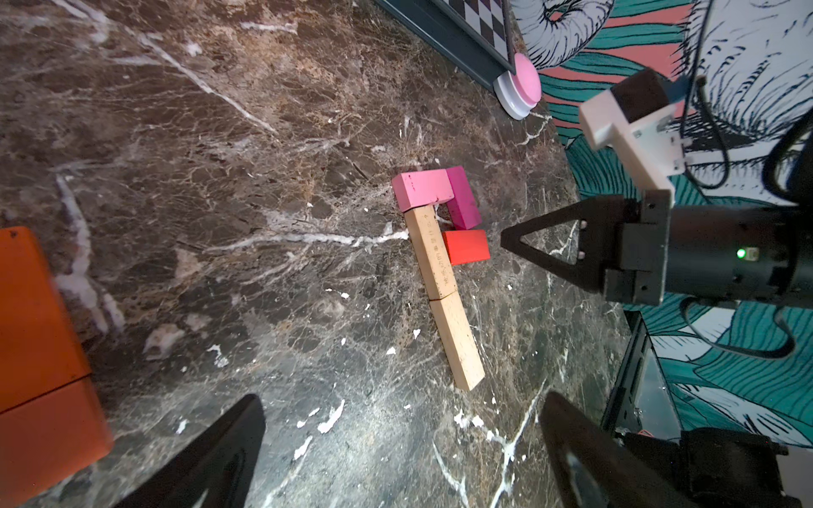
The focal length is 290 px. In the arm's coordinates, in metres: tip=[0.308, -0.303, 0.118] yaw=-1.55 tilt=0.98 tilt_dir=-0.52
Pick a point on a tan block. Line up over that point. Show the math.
Tan block: at (447, 309)
Where the gripper would land: (295, 382)
Error right in the image ~ 0.117 m
Error up in the image ~ 0.048 m
Image right, in the arm's axes = (cos(yaw), sin(yaw)) = (cos(-1.55), sin(-1.55)) = (0.021, -1.000)
Image up, in the arm's axes = (-sin(yaw), cos(yaw)) = (1.000, 0.021)
Move = error right * image right + error up * image up = 0.117 * (0.021, -1.000) + 0.048 * (1.000, 0.021) = (0.050, -0.116) m
Goal = tip + move = (0.308, -0.303) + (0.050, -0.116) = (0.358, -0.419) m
Distance to move = sqrt(0.050**2 + (-0.116)**2) = 0.126 m
Lined up to begin with (within 0.02 m)? 0.126 >= 0.02, so no
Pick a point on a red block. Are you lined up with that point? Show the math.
Red block: at (467, 244)
Where the gripper would land: (295, 382)
Error right in the image ~ 0.143 m
Error up in the image ~ 0.106 m
Image right, in the arm's axes = (cos(yaw), sin(yaw)) = (cos(-1.55), sin(-1.55)) = (0.021, -1.000)
Image up, in the arm's axes = (-sin(yaw), cos(yaw)) = (1.000, 0.021)
Move = error right * image right + error up * image up = 0.143 * (0.021, -1.000) + 0.106 * (1.000, 0.021) = (0.109, -0.141) m
Goal = tip + move = (0.308, -0.303) + (0.109, -0.141) = (0.417, -0.444) m
Distance to move = sqrt(0.109**2 + (-0.141)**2) = 0.178 m
Lined up (within 0.02 m)? 0.178 >= 0.02, so no
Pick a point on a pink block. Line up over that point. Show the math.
Pink block: at (421, 187)
Where the gripper would land: (295, 382)
Error right in the image ~ 0.088 m
Error up in the image ~ 0.145 m
Image right, in the arm's axes = (cos(yaw), sin(yaw)) = (cos(-1.55), sin(-1.55)) = (0.021, -1.000)
Image up, in the arm's axes = (-sin(yaw), cos(yaw)) = (1.000, 0.021)
Move = error right * image right + error up * image up = 0.088 * (0.021, -1.000) + 0.145 * (1.000, 0.021) = (0.147, -0.085) m
Goal = tip + move = (0.308, -0.303) + (0.147, -0.085) = (0.455, -0.388) m
Distance to move = sqrt(0.147**2 + (-0.085)**2) = 0.170 m
Lined up to begin with (within 0.02 m)? 0.170 >= 0.02, so no
